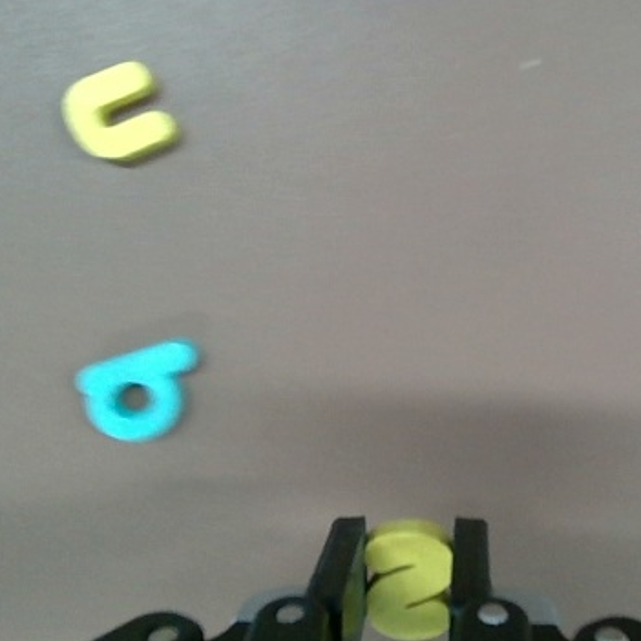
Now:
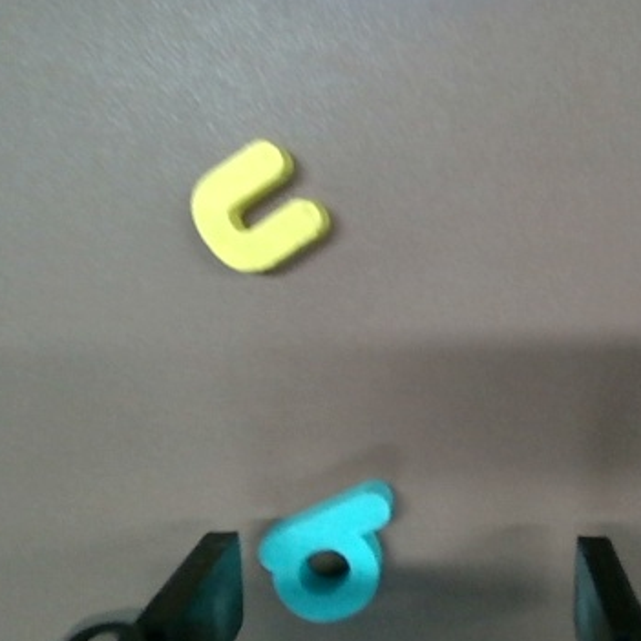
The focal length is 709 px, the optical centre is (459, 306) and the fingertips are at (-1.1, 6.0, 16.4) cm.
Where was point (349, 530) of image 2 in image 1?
[155, 369]
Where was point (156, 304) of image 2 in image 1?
[22, 173]
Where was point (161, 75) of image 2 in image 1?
out of view
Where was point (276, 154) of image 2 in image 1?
[142, 73]
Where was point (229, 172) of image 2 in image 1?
[100, 80]
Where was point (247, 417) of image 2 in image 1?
[86, 274]
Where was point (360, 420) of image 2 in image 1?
[179, 290]
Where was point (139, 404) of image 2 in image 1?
out of view
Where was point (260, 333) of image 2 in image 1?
[107, 209]
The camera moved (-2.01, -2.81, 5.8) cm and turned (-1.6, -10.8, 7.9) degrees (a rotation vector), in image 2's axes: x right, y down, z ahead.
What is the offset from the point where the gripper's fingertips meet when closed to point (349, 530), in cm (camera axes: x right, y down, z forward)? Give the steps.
Same point in image 1: (155, 369)
Lens distortion: small
Corrected for the turn = (155, 369) rotated by (1.6, 10.8, -7.9) degrees = (312, 376)
Disparity in y = 376 - 530 = -154 px
Pixels from centre = 376 - 306 = 70 px
Depth = (focal length × move down - pixels from centre × move ahead) / disparity = (709 × (-2.81) - 70 × 5.8) / (-154) = (-1992.29 - 406) / (-154) = -2398.29 / (-154) = 15.6 cm
Right of the camera = (x - centre x) × depth / focal length = (349 - 459) × 15.6 / 709 = -2.4 cm
Down from the camera = (y - centre y) × depth / focal length = (530 - 306) × 15.6 / 709 = 4.9 cm
From the fingertips = (right, down, depth) - fingertips = (-2.4, 4.9, 15.6) - (-1.1, 6.0, 16.4) = (-1.3, -1.1, -0.8) cm
Would the fingertips close on that exact spot? maybe
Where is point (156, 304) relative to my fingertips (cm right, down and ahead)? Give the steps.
Same point in image 1: (22, 173)
Lens distortion: small
Corrected for the turn = (22, 173) rotated by (1.6, 10.8, -7.9) degrees = (174, 213)
Disparity in y = 213 - 304 = -91 px
Pixels from centre = 213 - 306 = -93 px
Depth = (focal length × move down - pixels from centre × move ahead) / disparity = (709 × (-2.81) - (-93) × 5.8) / (-91) = (-1992.29 - (-539.4)) / (-91) = -1452.89 / (-91) = 16.0 cm
Right of the camera = (x - centre x) × depth / focal length = (156 - 459) × 16.0 / 709 = -6.8 cm
Down from the camera = (y - centre y) × depth / focal length = (304 - 306) × 16.0 / 709 = 0.0 cm
From the fingertips = (right, down, depth) - fingertips = (-6.8, 0.0, 16.0) - (-1.1, 6.0, 16.4) = (-5.7, -6.0, -0.4) cm
Would the fingertips close on that exact spot? no
